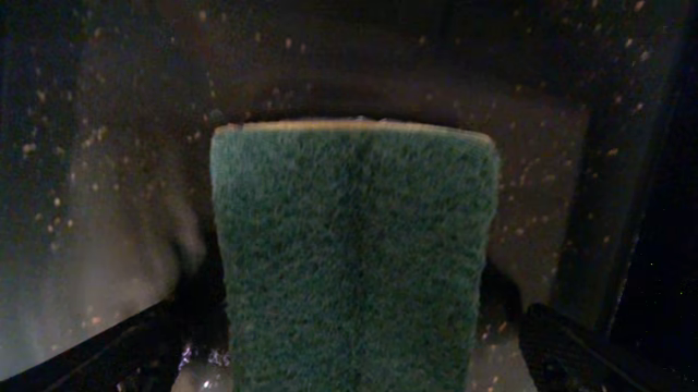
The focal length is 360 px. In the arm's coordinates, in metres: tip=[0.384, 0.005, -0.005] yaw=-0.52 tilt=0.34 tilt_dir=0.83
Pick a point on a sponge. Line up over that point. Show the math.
Sponge: pixel (354, 250)
Where the gripper would land: (348, 322)
Gap right in the picture ≈ 0.000 m
Gap up in the picture ≈ 0.023 m
Picture right, in the arm's axes = (cos(yaw), sin(yaw)) = (cos(-0.52), sin(-0.52)) = (0.868, -0.497)
Picture up, in the arm's axes = (-sin(yaw), cos(yaw)) = (0.497, 0.868)
Move = gap right * picture right + gap up * picture up = 0.000 * (0.868, -0.497) + 0.023 * (0.497, 0.868) = (0.011, 0.020) m
Target = tip + move = (0.384, 0.005) + (0.011, 0.020) = (0.395, 0.025) m
Length of the move = sqrt(0.011^2 + 0.020^2) = 0.023 m
Lined up to begin with (within 0.02 m)? 0.023 >= 0.02, so no
